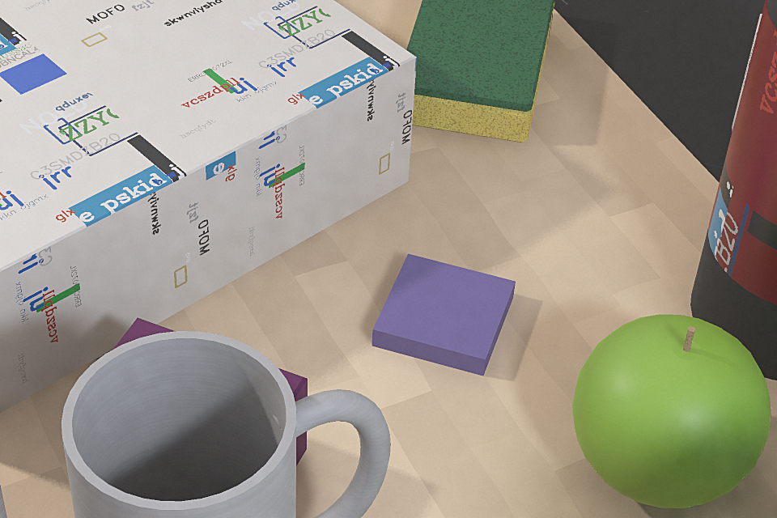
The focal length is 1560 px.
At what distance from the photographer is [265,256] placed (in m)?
0.655

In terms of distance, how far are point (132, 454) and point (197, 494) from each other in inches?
1.43

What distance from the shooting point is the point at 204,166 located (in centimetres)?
59.5

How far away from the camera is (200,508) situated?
17.02 inches

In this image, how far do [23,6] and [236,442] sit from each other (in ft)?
0.827

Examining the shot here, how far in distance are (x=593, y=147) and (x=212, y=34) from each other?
0.187 m

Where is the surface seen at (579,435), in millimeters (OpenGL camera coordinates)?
(69, -63, -560)

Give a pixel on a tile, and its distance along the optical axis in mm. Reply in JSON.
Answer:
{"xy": [443, 314], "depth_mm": 627}

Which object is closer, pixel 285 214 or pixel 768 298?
pixel 768 298

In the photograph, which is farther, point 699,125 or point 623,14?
point 623,14

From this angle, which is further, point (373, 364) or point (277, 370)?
point (373, 364)

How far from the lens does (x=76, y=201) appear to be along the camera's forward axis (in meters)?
0.576

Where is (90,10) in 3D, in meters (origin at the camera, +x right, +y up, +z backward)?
(-0.127, 0.106, -0.663)

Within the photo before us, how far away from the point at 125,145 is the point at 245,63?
6.9cm

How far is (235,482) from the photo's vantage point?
0.523m

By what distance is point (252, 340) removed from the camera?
62.6 cm

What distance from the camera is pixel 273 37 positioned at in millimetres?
655

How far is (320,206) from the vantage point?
2.173 feet
